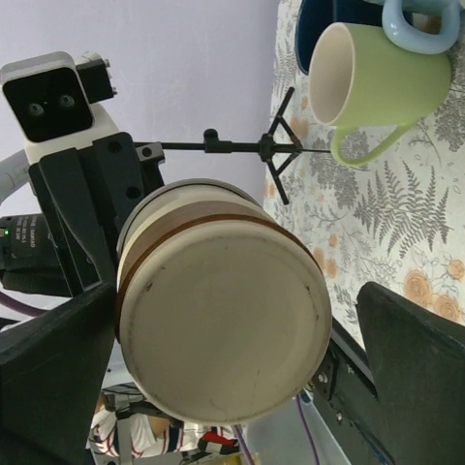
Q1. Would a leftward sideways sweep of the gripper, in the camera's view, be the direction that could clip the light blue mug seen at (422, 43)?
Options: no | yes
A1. no

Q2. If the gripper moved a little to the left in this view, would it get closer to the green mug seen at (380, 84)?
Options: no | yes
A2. no

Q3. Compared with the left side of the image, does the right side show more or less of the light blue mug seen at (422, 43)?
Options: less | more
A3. more

